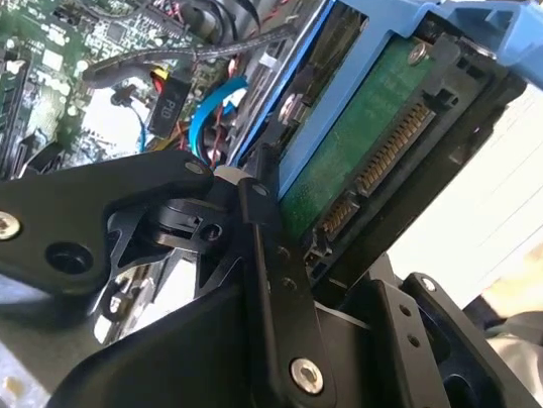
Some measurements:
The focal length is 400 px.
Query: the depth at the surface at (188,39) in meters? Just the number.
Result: 0.306
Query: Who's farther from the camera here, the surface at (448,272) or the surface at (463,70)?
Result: surface at (448,272)
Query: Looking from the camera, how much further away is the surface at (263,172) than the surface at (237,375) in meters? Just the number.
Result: 0.070
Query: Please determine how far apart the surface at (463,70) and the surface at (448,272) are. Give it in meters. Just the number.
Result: 0.412
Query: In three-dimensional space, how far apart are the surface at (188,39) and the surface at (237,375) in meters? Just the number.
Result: 0.290
